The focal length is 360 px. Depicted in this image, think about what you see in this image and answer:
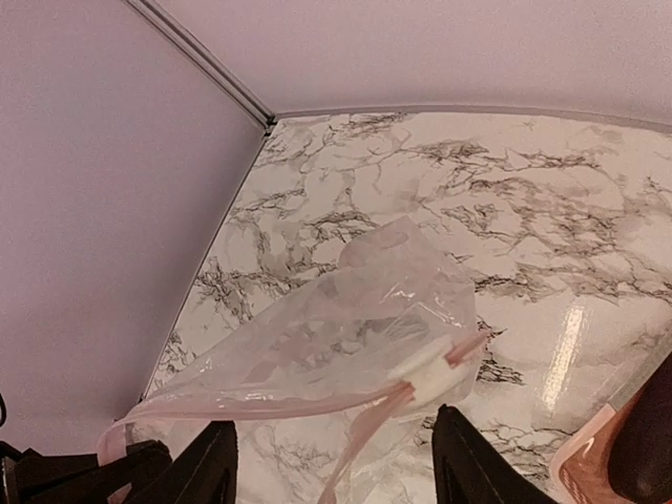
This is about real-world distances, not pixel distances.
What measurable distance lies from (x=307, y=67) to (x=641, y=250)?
1.804 feet

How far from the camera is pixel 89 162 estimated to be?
516 millimetres

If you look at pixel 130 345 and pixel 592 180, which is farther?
pixel 130 345

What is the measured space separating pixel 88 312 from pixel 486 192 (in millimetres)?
664

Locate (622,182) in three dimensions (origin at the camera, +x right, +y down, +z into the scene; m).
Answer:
(0.324, -0.074, 0.302)

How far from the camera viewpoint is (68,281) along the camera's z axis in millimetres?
517

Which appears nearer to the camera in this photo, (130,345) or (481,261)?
(481,261)

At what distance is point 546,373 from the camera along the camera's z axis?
0.283 m

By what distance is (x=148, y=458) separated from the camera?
0.137m

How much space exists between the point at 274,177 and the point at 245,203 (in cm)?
7.3

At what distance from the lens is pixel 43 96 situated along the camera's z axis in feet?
1.397

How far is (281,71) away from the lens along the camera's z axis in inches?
23.69

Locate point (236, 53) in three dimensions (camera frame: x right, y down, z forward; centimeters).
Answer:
(-16.8, -36.3, 59.1)

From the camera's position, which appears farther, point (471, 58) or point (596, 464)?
point (471, 58)

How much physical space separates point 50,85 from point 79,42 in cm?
9.0

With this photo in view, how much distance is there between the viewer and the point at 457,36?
37.3 cm

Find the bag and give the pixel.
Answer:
(357, 315)

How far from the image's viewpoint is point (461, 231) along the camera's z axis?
1.291 ft
